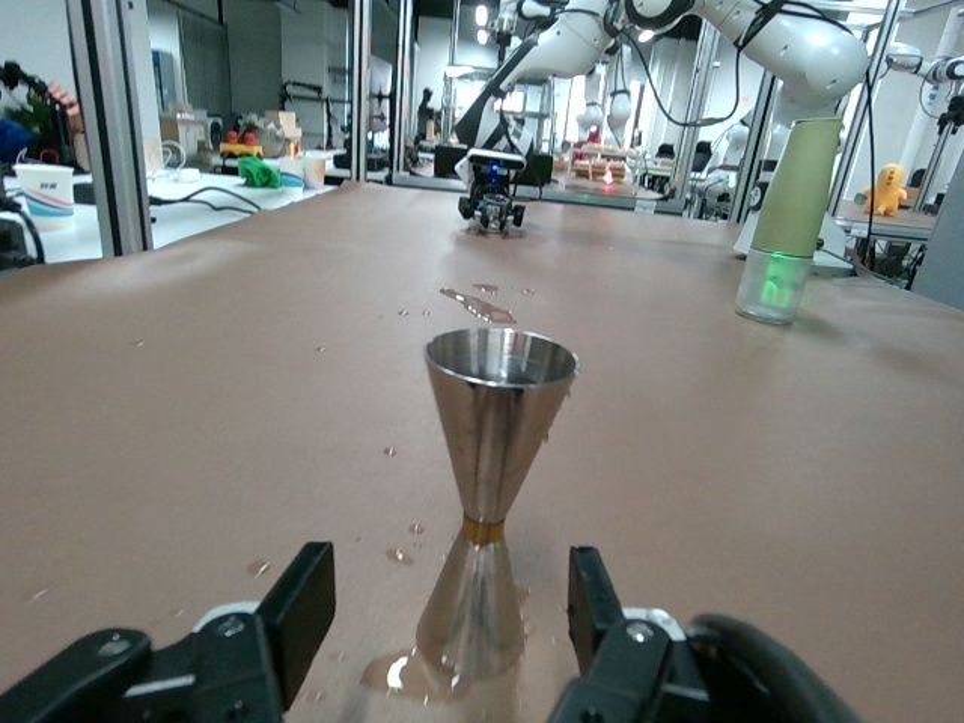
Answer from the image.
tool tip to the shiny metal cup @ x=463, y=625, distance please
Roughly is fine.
The distance from the fingertips to the shiny metal cup is 6 cm.
